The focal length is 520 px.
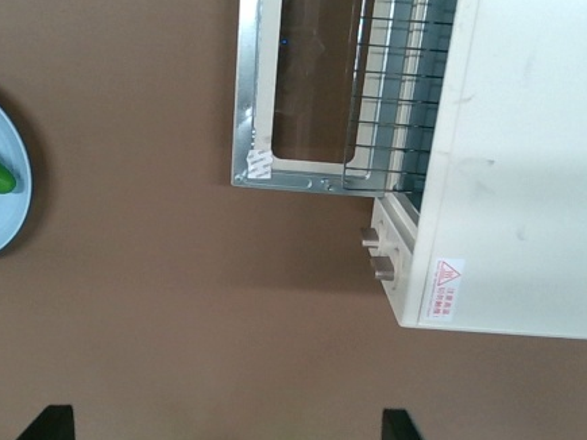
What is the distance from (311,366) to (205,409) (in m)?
0.157

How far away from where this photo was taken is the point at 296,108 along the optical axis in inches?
22.46

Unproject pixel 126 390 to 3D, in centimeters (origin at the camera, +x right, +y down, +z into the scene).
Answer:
(-22.3, 22.8, 67.9)

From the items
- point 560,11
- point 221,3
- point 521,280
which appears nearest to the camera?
point 560,11

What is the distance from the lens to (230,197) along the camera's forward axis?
0.598 m

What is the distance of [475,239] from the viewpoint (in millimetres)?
399

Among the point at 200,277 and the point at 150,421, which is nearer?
the point at 200,277

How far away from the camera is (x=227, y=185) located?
23.33 inches

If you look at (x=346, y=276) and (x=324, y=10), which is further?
(x=346, y=276)

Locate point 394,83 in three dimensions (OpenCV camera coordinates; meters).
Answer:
(0.102, -0.139, 0.535)

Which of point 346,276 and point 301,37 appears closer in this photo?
point 301,37

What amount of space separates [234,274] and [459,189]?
1.062 ft

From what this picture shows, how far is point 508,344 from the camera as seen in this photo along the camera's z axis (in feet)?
2.240

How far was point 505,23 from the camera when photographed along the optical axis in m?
0.348

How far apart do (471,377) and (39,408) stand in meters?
0.583

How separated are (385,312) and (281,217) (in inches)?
7.18

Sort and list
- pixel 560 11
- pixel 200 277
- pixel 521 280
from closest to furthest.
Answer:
pixel 560 11
pixel 521 280
pixel 200 277

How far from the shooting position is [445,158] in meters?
0.377

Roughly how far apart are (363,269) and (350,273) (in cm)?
1.7

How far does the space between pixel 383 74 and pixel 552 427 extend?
55.2 cm

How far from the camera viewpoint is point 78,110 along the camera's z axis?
21.73 inches

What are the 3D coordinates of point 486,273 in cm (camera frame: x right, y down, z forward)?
(15.0, 4.2, 41.0)

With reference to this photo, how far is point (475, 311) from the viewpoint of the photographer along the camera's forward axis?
16.58 inches
